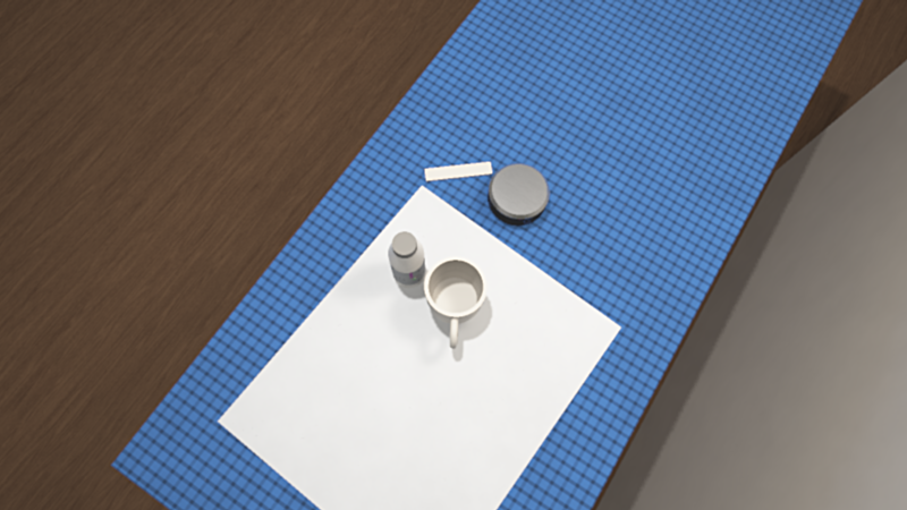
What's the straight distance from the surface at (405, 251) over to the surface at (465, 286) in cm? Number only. 13.1
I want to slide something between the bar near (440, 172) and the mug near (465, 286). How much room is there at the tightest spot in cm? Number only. 14.7
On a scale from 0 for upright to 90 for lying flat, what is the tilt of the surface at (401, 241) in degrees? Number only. 90
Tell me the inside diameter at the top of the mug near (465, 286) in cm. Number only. 6.9
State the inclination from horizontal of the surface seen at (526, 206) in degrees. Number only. 0
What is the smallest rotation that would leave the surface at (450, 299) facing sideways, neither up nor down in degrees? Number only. 90
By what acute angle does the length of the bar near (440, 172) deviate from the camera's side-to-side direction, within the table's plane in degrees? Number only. 8
